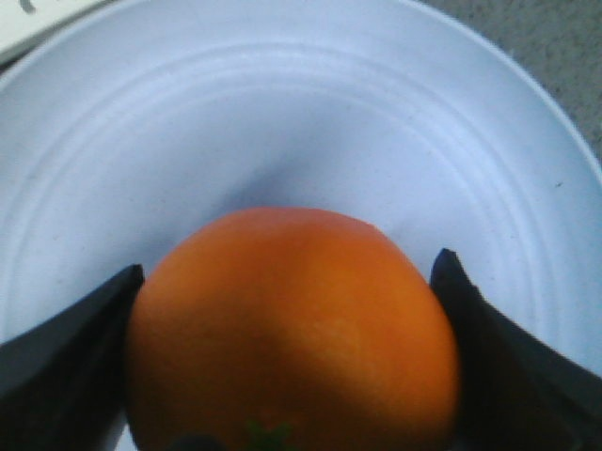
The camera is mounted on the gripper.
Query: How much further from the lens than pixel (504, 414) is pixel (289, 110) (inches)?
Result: About 4.0 inches further away.
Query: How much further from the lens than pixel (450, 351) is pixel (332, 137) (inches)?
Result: About 3.4 inches further away.
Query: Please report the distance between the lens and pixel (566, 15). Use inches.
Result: Depth: 8.1 inches.
